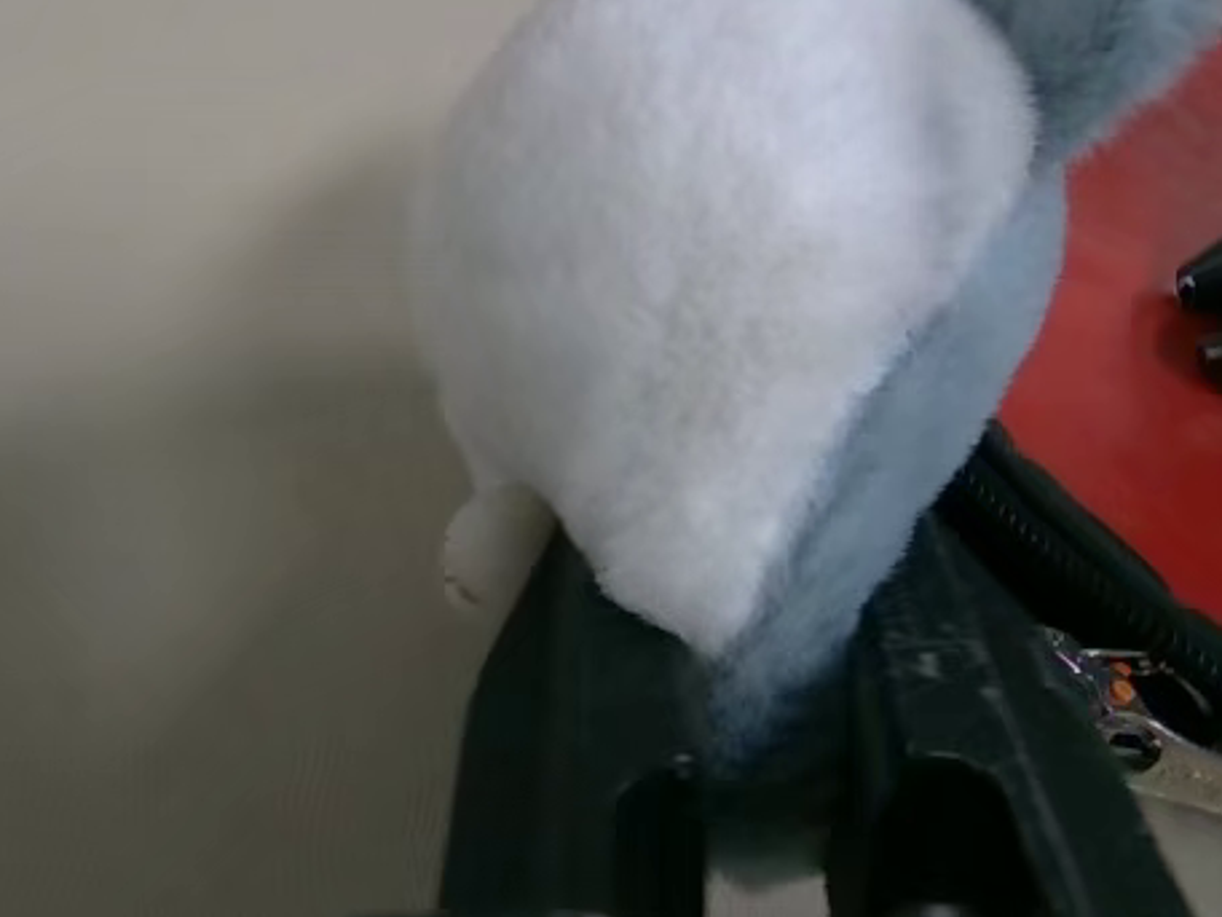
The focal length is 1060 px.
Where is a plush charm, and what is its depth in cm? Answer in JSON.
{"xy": [738, 215], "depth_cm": 6.4}
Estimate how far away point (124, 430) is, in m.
0.124
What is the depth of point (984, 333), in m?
0.067
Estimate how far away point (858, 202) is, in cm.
6.4
